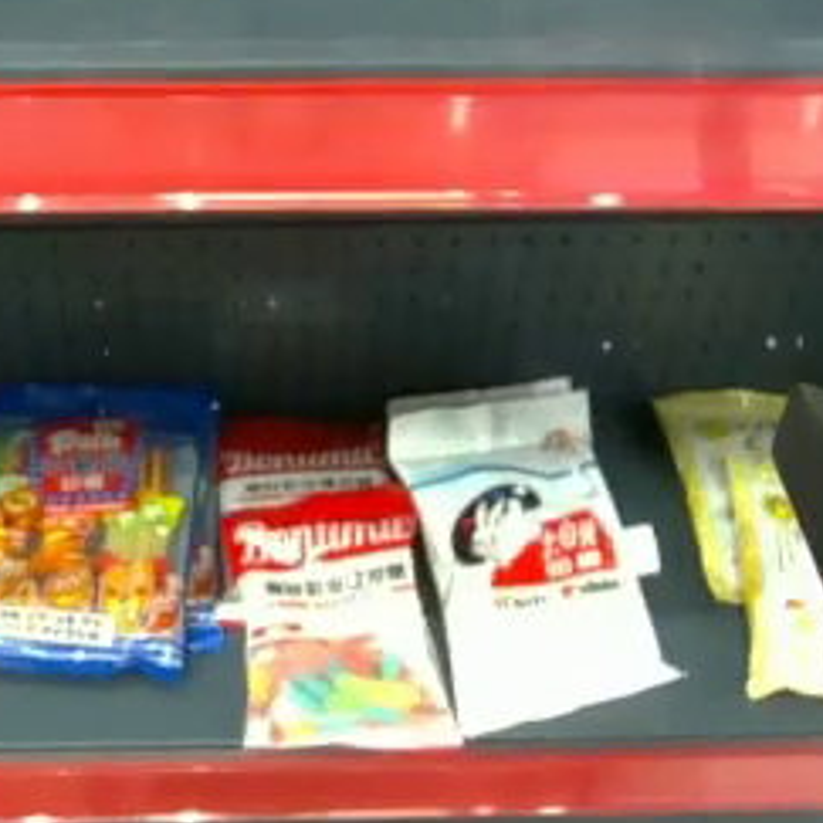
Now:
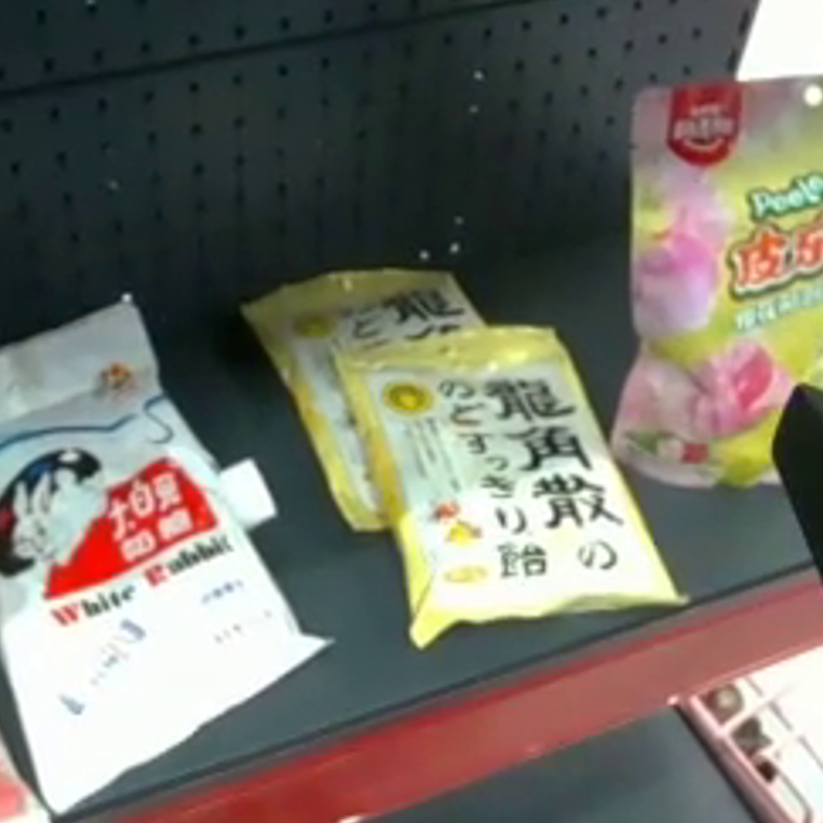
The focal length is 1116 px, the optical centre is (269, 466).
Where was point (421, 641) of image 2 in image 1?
[754, 695]
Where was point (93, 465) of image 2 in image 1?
[535, 501]
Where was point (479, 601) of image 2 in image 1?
[805, 677]
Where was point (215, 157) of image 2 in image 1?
[670, 287]
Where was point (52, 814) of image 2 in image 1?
[464, 735]
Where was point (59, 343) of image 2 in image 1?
[523, 406]
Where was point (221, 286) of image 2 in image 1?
[644, 381]
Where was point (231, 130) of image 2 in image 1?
[690, 270]
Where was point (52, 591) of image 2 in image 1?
[495, 583]
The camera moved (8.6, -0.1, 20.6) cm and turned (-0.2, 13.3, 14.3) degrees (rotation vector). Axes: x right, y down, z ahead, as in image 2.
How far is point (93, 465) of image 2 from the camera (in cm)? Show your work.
In image 1: (535, 501)
Lens distortion: small
Corrected for the turn = (535, 501) rotated by (0.2, -13.3, -14.3) degrees = (274, 463)
Parallax in x = 274 - 93 = 181 px
Pixels from centre = 274 - 269 = 5 px
Depth = (focal length × move right - pixels from centre × move ahead) / parallax = (1116 × 8.6 - 5 × 20.6) / 181 = (9597.6 - 103) / 181 = 9494.6 / 181 = 52.5 cm
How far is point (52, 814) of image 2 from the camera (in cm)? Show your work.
In image 1: (464, 735)
Lens distortion: small
Corrected for the turn = (464, 735) rotated by (0.2, -13.3, -14.3) degrees = (264, 702)
Parallax in x = 264 - 52 = 212 px
Pixels from centre = 264 - 269 = -5 px
Depth = (focal length × move right - pixels from centre × move ahead) / parallax = (1116 × 8.6 - (-5) × 20.6) / 212 = (9597.6 - (-103)) / 212 = 9700.6 / 212 = 45.8 cm
